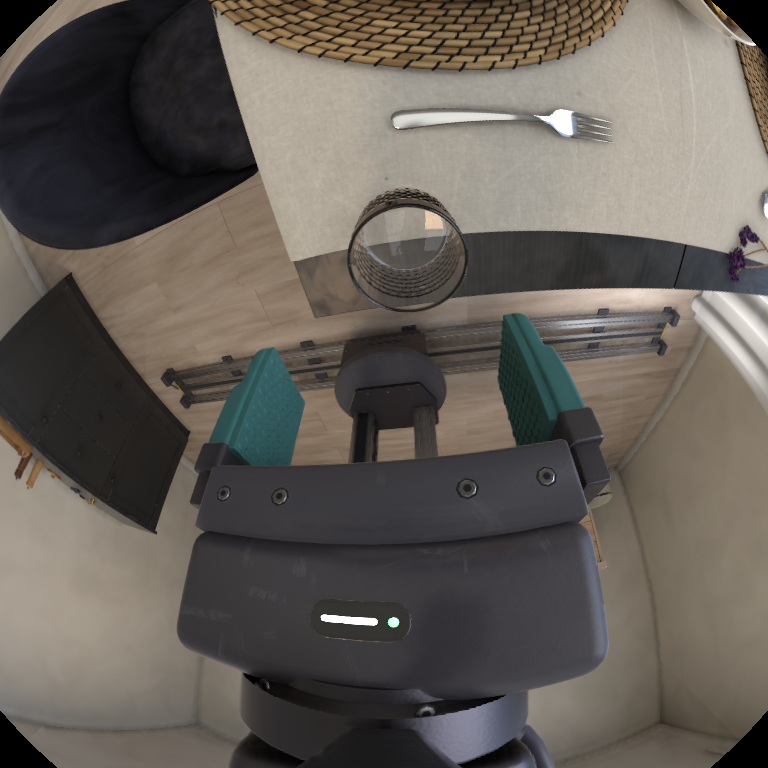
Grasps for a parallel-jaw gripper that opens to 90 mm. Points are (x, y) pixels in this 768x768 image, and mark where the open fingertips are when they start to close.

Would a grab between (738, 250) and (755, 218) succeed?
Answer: No

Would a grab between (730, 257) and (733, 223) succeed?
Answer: No

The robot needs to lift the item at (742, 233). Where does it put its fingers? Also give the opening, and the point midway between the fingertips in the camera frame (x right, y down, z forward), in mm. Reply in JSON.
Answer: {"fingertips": [[740, 221], [752, 246]], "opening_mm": 62, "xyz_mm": [487, -201, 151]}

